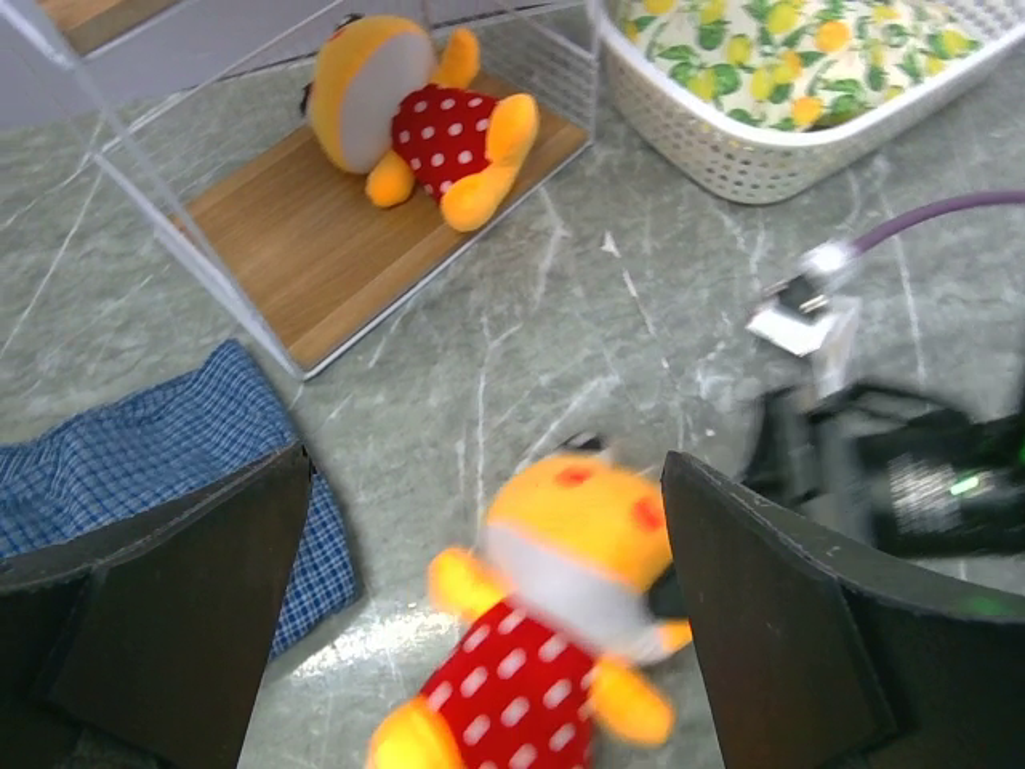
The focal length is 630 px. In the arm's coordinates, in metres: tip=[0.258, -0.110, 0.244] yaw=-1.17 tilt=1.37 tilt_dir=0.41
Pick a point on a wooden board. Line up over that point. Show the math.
Wooden board: at (322, 260)
Going straight down, the gripper lands at: (508, 595)
Gap right in the picture ≈ -0.142 m
Gap up in the picture ≈ 0.242 m
Picture right, in the arm's axes = (cos(yaw), sin(yaw)) = (cos(-1.17), sin(-1.17)) = (0.390, -0.921)
Picture up, in the arm's axes = (-sin(yaw), cos(yaw)) = (0.921, 0.390)
Move = gap right × picture right + gap up × picture up = -0.142 × (0.390, -0.921) + 0.242 × (0.921, 0.390) = (0.168, 0.225) m
Goal = tip + move = (0.258, -0.110) + (0.168, 0.225) = (0.426, 0.115) m
Distance to move = √(0.168² + 0.225²) = 0.281 m
Lined up to begin with (within 0.02 m)? 0.281 ≥ 0.02, so no
